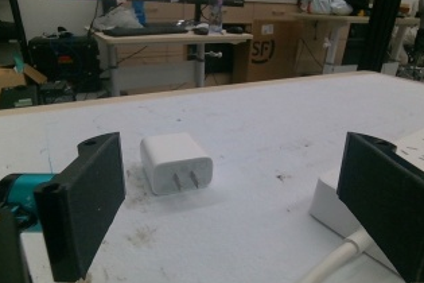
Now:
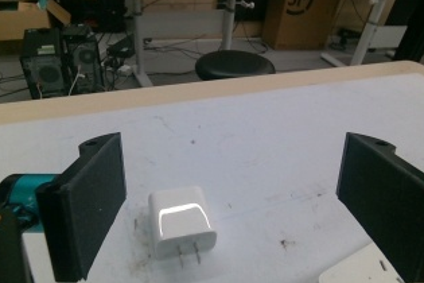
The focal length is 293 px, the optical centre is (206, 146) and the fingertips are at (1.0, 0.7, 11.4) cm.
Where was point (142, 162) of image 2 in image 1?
[130, 134]
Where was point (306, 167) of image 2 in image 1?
[290, 129]
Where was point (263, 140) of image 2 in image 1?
[246, 116]
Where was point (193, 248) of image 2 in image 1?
[190, 180]
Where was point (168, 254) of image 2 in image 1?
[166, 186]
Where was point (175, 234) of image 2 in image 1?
[170, 159]
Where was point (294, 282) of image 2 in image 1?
[296, 202]
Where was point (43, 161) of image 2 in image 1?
[29, 139]
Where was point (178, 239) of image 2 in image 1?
[174, 165]
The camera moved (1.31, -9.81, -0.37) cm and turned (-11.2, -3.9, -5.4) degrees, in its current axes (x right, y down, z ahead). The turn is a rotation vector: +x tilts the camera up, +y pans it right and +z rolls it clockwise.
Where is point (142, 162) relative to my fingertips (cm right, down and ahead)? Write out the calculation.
Match in image 1: (130, 134)
Lens distortion: small
Without the rotation = (130, 134) rotated by (11.2, 3.9, 5.4) degrees = (153, 70)
Disparity in y = 70 - 162 = -92 px
Pixels from centre = 70 - 146 = -76 px
Depth = (focal length · move down - pixels from centre · move ahead) / disparity = (293 · (-9.81) - (-76) · (-0.37)) / (-92) = (-2874.33 - 28.12) / (-92) = -2902.45 / (-92) = 31.5 cm
Right of the camera = (x - centre x) · depth / focal length = (142 - 206) · 31.5 / 293 = -6.9 cm
Down from the camera = (y - centre y) · depth / focal length = (162 - 146) · 31.5 / 293 = 1.7 cm
From the fingertips = (right, down, depth) - fingertips = (-6.9, 1.7, 31.5) - (1.0, 0.7, 11.4) = (-7.9, 1.0, 20.1) cm
Between the fingers? no
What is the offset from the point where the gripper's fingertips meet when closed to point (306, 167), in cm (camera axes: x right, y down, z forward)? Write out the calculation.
Match in image 1: (290, 129)
Lens distortion: small
Without the rotation = (290, 129) rotated by (11.2, 3.9, 5.4) degrees = (319, 79)
Disparity in y = 79 - 167 = -88 px
Pixels from centre = 79 - 146 = -67 px
Depth = (focal length · move down - pixels from centre · move ahead) / disparity = (293 · (-9.81) - (-67) · (-0.37)) / (-88) = (-2874.33 - 24.79) / (-88) = -2899.12 / (-88) = 32.9 cm
Right of the camera = (x - centre x) · depth / focal length = (306 - 206) · 32.9 / 293 = 11.2 cm
Down from the camera = (y - centre y) · depth / focal length = (167 - 146) · 32.9 / 293 = 2.4 cm
From the fingertips = (right, down, depth) - fingertips = (11.2, 2.4, 32.9) - (1.0, 0.7, 11.4) = (10.2, 1.7, 21.5) cm
Between the fingers? no
